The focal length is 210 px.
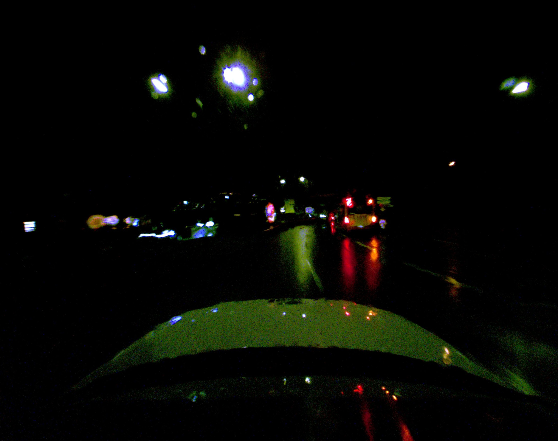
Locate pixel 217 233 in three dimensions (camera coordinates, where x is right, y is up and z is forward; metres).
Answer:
(-6.25, -1.36, 19.91)

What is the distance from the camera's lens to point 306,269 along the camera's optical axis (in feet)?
20.4

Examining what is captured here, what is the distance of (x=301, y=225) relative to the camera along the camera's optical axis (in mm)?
45986

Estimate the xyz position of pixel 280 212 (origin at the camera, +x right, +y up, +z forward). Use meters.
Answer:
(-0.58, 1.54, 46.50)

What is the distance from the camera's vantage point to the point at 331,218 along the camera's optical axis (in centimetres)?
5591

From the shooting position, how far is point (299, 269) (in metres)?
6.26

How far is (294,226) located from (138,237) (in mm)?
31066

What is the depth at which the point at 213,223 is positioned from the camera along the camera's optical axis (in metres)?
28.7

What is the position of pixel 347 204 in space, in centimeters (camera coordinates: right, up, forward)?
(562, 125, 1818)

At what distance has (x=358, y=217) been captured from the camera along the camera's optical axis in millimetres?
18034

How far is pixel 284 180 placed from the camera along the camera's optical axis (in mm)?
45732

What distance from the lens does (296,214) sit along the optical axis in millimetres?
46099

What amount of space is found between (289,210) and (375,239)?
29.5 meters

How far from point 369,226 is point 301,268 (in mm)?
13452

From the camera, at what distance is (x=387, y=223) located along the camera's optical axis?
70.3ft
